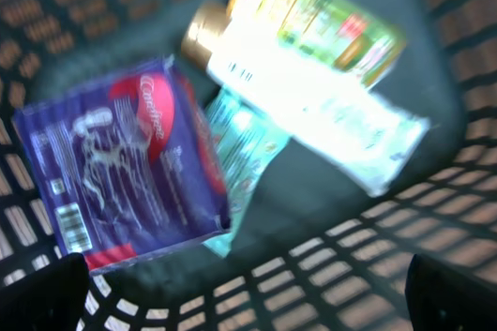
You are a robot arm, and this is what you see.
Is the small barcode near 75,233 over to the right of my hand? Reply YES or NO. NO
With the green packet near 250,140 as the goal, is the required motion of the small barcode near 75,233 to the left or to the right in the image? right
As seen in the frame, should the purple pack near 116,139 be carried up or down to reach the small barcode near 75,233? down
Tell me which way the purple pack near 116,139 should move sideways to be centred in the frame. right
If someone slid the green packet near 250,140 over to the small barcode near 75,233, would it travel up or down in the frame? down
